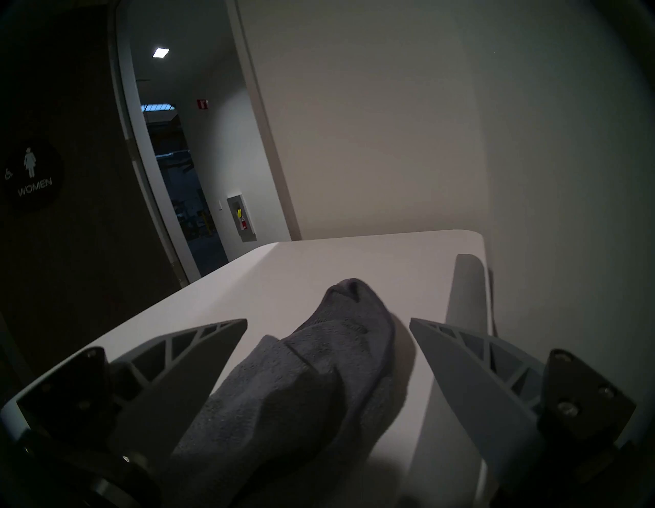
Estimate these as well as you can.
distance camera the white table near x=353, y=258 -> around 37.5 cm
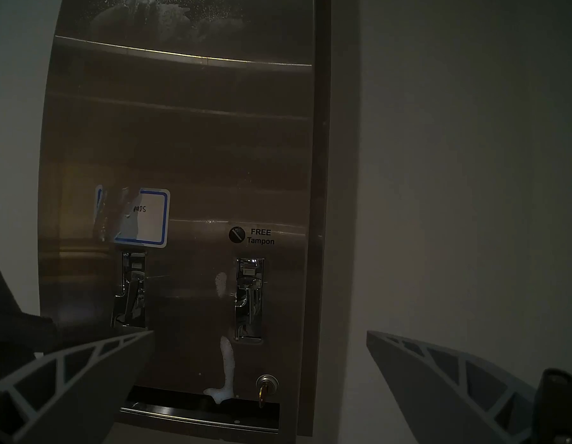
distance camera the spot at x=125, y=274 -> around 30.4 cm
